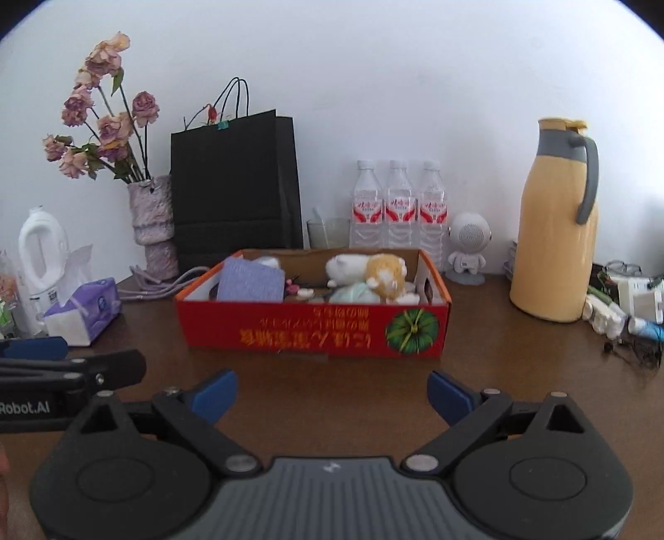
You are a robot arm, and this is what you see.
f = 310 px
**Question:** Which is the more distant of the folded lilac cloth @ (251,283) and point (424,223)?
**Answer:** Probably point (424,223).

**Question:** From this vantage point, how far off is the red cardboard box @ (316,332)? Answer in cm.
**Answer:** About 34.3 centimetres.

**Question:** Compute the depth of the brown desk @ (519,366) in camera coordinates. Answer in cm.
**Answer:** It's 31.2 centimetres away.

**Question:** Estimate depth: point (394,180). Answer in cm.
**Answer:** Depth: 54.5 centimetres.

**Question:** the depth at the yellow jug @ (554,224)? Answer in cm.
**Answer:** Its depth is about 35.6 centimetres.

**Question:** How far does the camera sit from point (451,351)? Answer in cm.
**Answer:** About 35.5 centimetres from the camera.

